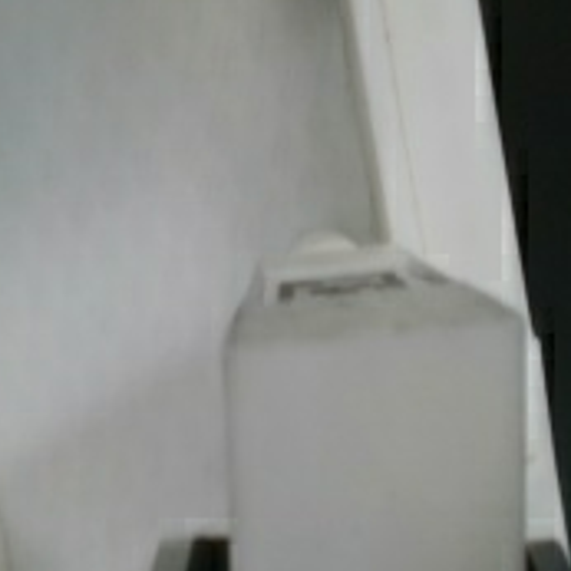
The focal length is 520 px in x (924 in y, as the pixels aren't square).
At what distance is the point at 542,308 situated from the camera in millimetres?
143

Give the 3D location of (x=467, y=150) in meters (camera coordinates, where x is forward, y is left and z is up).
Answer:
(0.114, -0.040, 0.017)

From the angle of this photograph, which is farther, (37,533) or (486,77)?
(37,533)

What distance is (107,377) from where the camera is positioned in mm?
149

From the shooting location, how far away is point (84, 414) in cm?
15.0

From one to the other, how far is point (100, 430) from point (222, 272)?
0.043 metres

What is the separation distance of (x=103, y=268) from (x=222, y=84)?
4.3 centimetres

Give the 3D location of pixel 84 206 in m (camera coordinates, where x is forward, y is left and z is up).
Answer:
(0.147, 0.055, 0.012)

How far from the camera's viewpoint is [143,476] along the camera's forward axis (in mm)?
150

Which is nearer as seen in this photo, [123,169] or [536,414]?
[536,414]

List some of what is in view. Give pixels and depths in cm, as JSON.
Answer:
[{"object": "slab", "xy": [113, 235], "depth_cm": 14.7}]

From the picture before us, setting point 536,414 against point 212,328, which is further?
point 212,328

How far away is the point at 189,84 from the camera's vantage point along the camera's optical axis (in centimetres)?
14.3

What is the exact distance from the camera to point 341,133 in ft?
0.464

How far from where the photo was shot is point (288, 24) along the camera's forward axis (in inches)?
5.53

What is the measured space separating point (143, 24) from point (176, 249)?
0.034 m

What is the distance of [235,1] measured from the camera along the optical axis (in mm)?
141

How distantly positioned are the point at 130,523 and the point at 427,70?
106 mm
